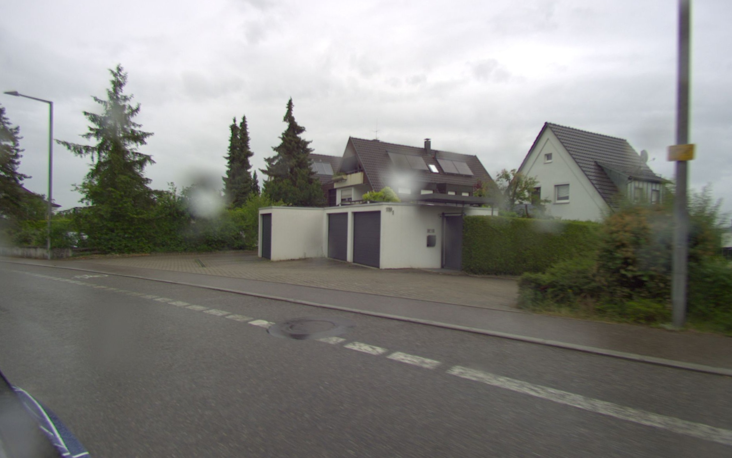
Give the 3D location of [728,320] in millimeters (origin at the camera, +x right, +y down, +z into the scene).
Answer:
(4762, 1168, 5225)

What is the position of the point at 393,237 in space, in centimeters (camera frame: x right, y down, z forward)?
(104, 31, 1458)

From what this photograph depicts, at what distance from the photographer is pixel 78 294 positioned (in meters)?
9.27

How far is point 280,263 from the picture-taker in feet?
56.9

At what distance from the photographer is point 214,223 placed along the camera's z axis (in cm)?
2322

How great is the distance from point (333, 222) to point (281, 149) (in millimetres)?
17006

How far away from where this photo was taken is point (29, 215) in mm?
39328

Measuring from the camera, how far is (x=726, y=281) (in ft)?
17.1

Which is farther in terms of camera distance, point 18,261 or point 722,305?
point 18,261

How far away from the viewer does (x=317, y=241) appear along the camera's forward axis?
19.4 metres

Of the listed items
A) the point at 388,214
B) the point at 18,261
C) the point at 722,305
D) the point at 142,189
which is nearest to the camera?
the point at 722,305

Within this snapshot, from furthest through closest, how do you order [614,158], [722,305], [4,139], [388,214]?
[4,139] > [614,158] > [388,214] > [722,305]

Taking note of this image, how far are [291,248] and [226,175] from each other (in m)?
28.0

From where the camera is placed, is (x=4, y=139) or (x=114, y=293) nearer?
(x=114, y=293)

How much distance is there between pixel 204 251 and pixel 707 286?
22909 millimetres

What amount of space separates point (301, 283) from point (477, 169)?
3705 cm

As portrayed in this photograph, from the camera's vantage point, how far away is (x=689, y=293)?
565 centimetres

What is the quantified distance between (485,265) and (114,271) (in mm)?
13613

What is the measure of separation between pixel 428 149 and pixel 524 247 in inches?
1078

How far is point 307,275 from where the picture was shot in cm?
1137

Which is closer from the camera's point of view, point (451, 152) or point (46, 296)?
point (46, 296)

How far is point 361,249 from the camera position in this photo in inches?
637

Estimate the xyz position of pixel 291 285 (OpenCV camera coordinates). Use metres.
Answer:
(-1.85, 1.37, 9.63)
